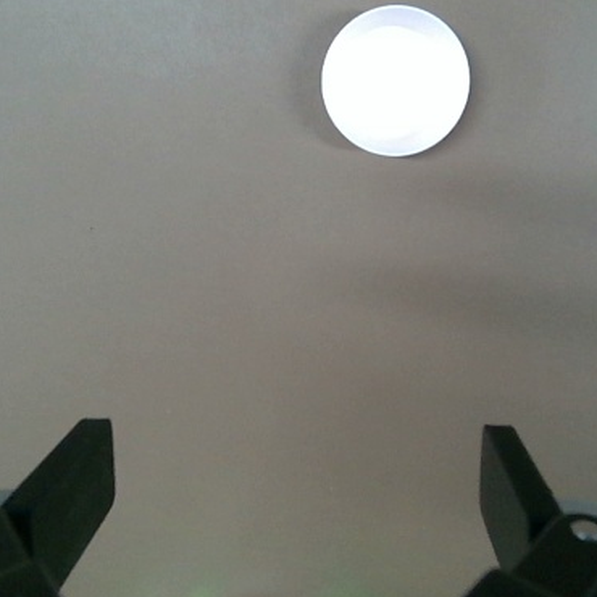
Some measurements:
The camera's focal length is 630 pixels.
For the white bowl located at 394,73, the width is 124 mm.
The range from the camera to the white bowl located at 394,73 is 544 mm.
